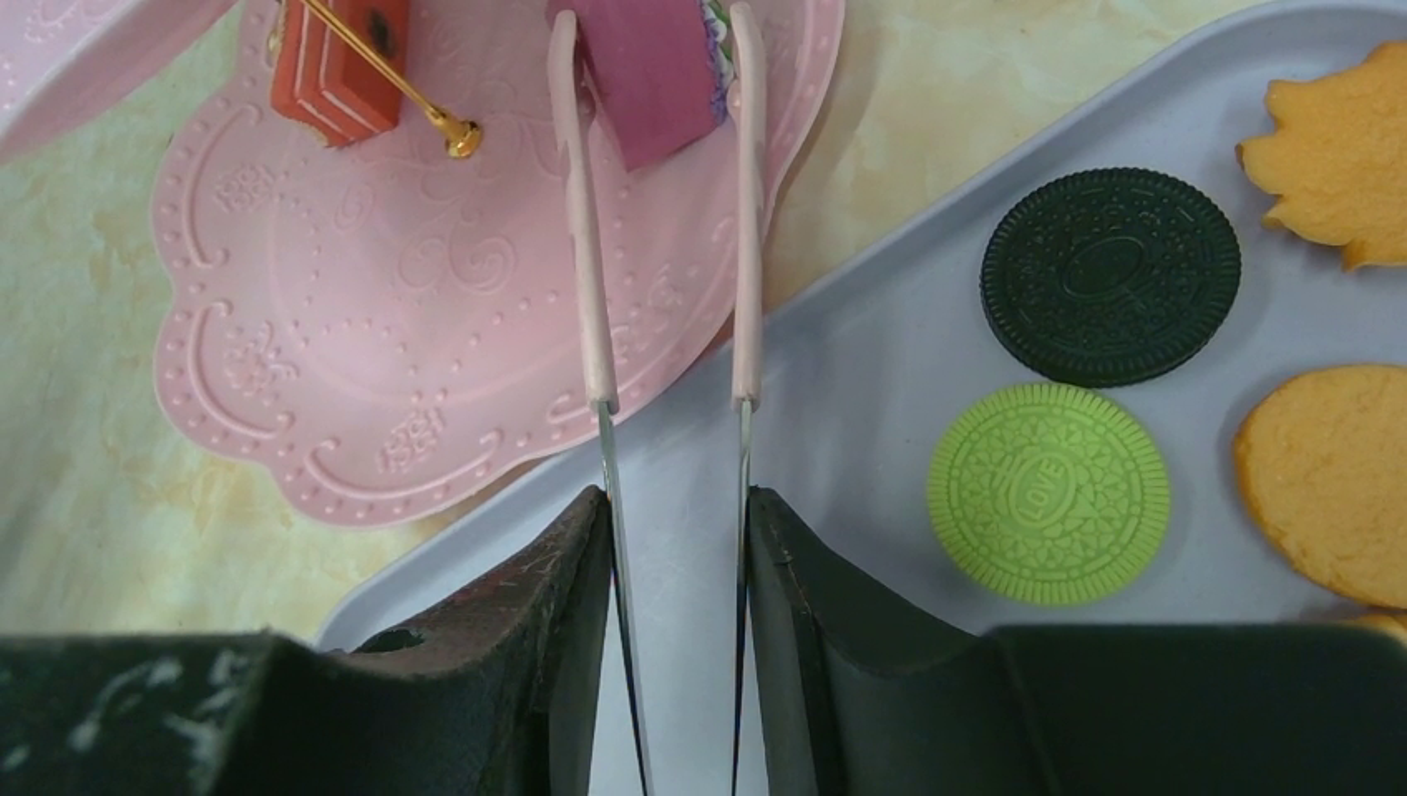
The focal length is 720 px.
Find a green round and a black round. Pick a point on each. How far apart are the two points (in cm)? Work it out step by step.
Green round: at (1047, 473), depth ≈ 14.2 cm
Black round: at (1110, 264), depth ≈ 14.4 cm
Difference across the image ≈ 4.4 cm
Depth difference = 14.4 - 14.2 = 0.2 cm
Straight-line distance = √(difference across the image² + depth difference²) = √(4.4² + 0.2²) = 4.4 cm
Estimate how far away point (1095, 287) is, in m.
0.145
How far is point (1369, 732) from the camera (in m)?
0.031
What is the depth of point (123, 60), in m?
0.101
